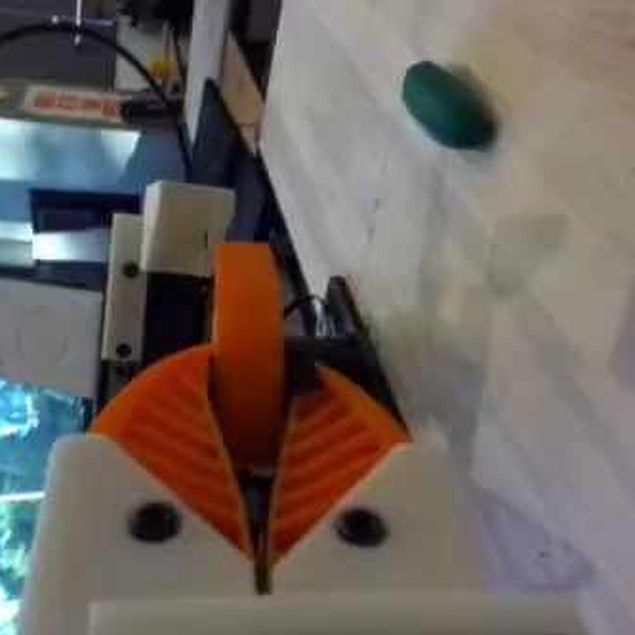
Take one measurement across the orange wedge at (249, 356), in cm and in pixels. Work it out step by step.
Actual size ≈ 1.9 cm
Edge pixels: (212, 356), (283, 356)
Size in the image = 283 − 212 = 71 px
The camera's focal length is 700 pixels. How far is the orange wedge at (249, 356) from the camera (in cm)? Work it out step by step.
Distance from the camera = focal length × actual size / size in the image = 700 × 1.9 / 71 = 18.7 cm
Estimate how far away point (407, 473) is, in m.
0.155
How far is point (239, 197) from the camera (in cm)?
113.9
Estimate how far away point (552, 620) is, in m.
0.109
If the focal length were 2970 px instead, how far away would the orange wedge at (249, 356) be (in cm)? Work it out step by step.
Distance from the camera = focal length × actual size / size in the image = 2970 × 1.9 / 71 = 79.5 cm
